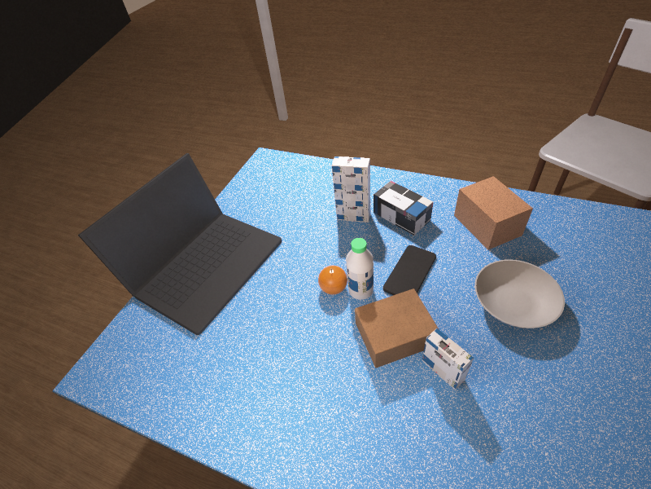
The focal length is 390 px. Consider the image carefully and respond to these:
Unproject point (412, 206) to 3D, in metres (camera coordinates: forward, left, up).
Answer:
(0.957, -0.213, 0.092)

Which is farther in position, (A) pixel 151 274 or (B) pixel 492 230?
(A) pixel 151 274

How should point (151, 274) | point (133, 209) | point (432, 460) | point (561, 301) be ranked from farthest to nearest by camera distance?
point (151, 274), point (133, 209), point (561, 301), point (432, 460)

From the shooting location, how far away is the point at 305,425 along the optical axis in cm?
69.8

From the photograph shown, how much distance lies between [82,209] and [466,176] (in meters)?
2.306

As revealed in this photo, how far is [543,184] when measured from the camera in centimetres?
216.0

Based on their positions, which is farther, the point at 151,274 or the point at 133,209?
the point at 151,274

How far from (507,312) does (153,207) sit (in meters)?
0.816

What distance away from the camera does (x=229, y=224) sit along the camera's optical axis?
3.458ft

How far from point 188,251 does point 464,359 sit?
69.6 centimetres

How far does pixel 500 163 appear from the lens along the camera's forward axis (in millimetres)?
2318

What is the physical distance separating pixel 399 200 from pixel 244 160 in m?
1.811

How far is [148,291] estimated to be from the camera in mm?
923

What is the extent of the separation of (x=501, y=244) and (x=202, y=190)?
0.757 m

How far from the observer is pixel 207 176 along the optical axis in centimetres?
250.4

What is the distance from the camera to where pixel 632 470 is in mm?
608

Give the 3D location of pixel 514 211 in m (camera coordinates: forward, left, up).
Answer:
(0.880, -0.424, 0.074)

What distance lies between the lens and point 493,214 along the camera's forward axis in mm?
879

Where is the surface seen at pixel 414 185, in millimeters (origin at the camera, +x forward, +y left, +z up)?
(1109, -252, 167)

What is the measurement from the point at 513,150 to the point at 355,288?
2003 mm

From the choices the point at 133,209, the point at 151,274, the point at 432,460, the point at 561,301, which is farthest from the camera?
the point at 151,274

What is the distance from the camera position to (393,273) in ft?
2.943
